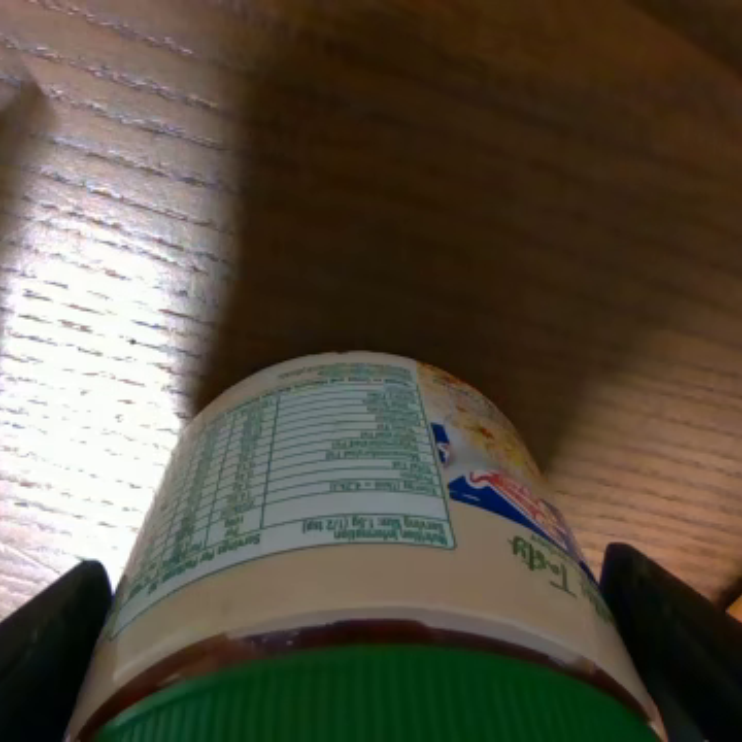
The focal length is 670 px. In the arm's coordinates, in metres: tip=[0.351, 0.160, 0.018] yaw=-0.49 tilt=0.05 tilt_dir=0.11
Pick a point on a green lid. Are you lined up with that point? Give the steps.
Green lid: at (372, 710)
Where the gripper would land: (337, 489)
Error right in the image ≈ 0.001 m
Error up in the image ≈ 0.022 m, ignoring height (the point only appears below the landing spot because of the viewpoint)
Image right, in the arm's axes = (cos(yaw), sin(yaw)) = (cos(-0.49), sin(-0.49)) = (0.882, -0.471)
Image up, in the arm's axes = (-sin(yaw), cos(yaw)) = (0.471, 0.882)
Move = error right × image right + error up × image up = 0.001 × (0.882, -0.471) + 0.022 × (0.471, 0.882) = (0.011, 0.019) m
Target = tip + move = (0.351, 0.160) + (0.011, 0.019) = (0.362, 0.179) m
Distance to move = √(0.011² + 0.019²) = 0.022 m
Lined up (within 0.02 m)? 0.022 ≥ 0.02, so no
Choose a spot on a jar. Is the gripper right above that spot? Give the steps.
Jar: at (349, 485)
Where the gripper would land: (337, 489)
Error right in the image ≈ 0.000 m
Error up in the image ≈ 0.027 m
Image right, in the arm's axes = (cos(yaw), sin(yaw)) = (cos(-0.49), sin(-0.49)) = (0.882, -0.471)
Image up, in the arm's axes = (-sin(yaw), cos(yaw)) = (0.471, 0.882)
Move = error right × image right + error up × image up = 0.000 × (0.882, -0.471) + 0.027 × (0.471, 0.882) = (0.013, 0.024) m
Target = tip + move = (0.351, 0.160) + (0.013, 0.024) = (0.364, 0.184) m
Distance to move = √(0.013² + 0.024²) = 0.027 m
Lined up (within 0.02 m)? 0.027 ≥ 0.02, so no
